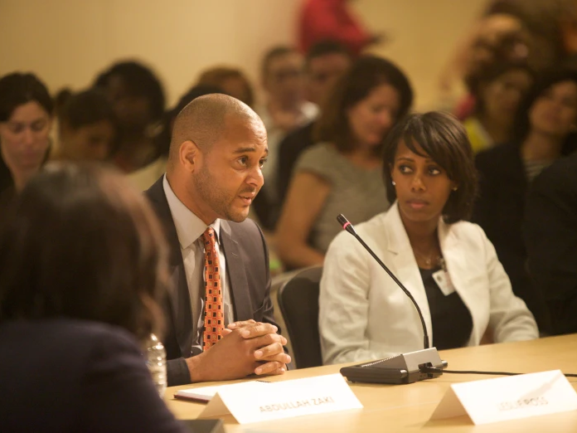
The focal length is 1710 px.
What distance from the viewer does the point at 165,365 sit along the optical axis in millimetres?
4051

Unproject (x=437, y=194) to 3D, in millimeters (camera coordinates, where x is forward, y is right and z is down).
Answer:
(5566, 483, -71)

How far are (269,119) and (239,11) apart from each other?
2.00 ft

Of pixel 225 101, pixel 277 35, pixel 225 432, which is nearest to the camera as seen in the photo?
pixel 225 432

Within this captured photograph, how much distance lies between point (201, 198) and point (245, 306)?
33 centimetres

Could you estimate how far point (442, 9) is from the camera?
34.9 feet

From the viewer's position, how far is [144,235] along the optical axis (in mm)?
2330

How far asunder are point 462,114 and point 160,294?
305 inches

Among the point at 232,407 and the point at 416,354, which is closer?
the point at 232,407

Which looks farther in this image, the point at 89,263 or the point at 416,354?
the point at 416,354

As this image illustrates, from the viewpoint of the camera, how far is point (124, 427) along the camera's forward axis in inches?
87.6

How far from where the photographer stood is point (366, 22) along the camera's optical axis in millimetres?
10179

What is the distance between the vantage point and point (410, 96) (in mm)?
8054

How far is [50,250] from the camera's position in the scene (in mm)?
2225

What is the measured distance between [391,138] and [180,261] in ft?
4.39

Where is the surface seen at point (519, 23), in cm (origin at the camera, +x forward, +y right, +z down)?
(1057, 142, -119)

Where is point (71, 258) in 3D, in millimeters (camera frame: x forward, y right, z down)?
(2235, -282, 55)

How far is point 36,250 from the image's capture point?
7.35ft

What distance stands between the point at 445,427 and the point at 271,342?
106 cm

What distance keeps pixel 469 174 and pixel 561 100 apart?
2739mm

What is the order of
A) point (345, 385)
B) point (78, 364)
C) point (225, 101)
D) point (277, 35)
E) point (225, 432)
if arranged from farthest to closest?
point (277, 35), point (225, 101), point (345, 385), point (225, 432), point (78, 364)

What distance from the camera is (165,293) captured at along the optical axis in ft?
14.8
